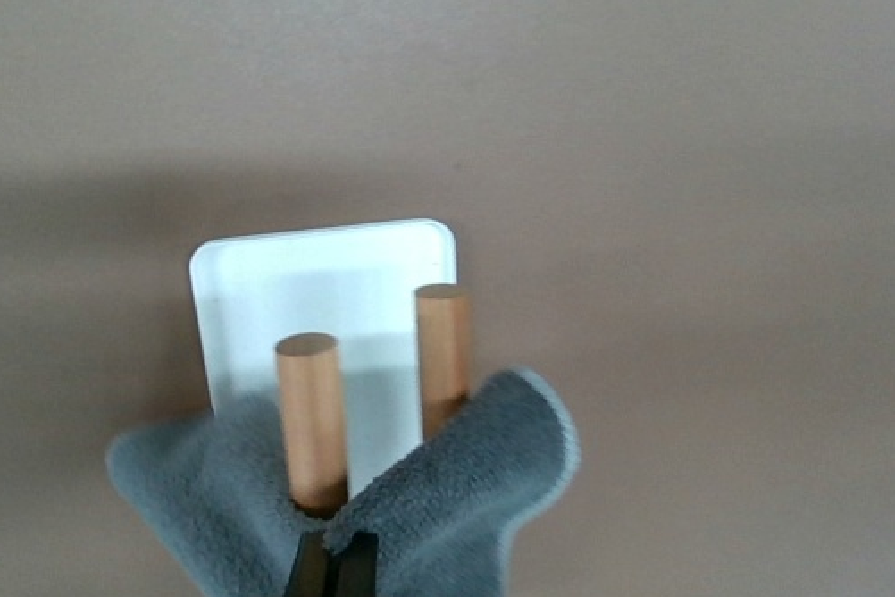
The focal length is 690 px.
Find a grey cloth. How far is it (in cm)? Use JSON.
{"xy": [206, 481], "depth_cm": 21.1}
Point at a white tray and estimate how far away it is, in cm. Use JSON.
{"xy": [345, 281], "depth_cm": 28.3}
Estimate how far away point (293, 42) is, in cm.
25.5
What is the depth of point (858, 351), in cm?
35.1
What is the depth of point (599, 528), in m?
0.35
